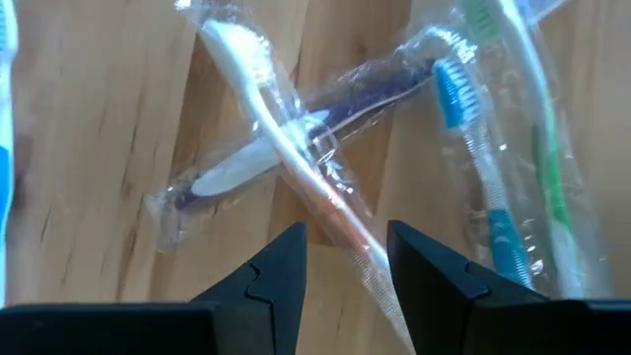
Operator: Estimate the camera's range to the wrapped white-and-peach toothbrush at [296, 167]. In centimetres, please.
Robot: 12.7 centimetres
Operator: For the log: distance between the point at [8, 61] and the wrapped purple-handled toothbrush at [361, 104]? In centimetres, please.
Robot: 14.2 centimetres
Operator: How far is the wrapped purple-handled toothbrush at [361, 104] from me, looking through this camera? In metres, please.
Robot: 0.133 metres
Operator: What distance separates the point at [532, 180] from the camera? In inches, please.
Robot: 5.0 inches
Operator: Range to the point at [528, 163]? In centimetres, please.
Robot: 12.7 centimetres
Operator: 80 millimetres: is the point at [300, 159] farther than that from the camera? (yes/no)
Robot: Yes
